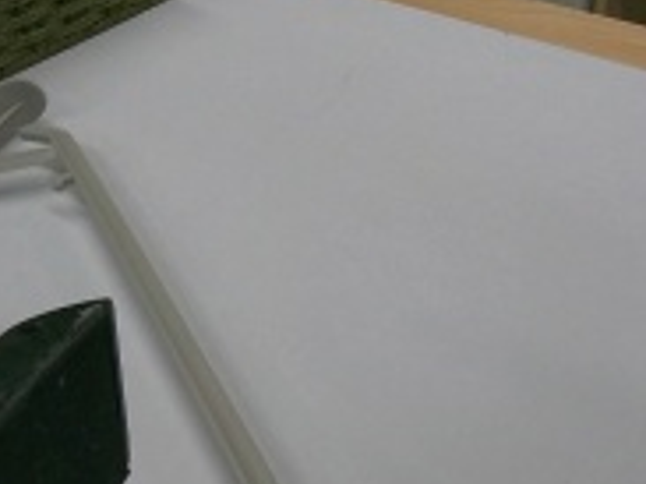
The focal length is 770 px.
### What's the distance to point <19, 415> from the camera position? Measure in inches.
2.9

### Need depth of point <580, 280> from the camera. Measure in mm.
294

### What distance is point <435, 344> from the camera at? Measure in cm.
27.6

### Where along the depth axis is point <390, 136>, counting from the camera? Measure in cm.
38.5

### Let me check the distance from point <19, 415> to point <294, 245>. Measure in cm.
25.3

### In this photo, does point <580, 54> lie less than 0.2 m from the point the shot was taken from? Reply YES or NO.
NO

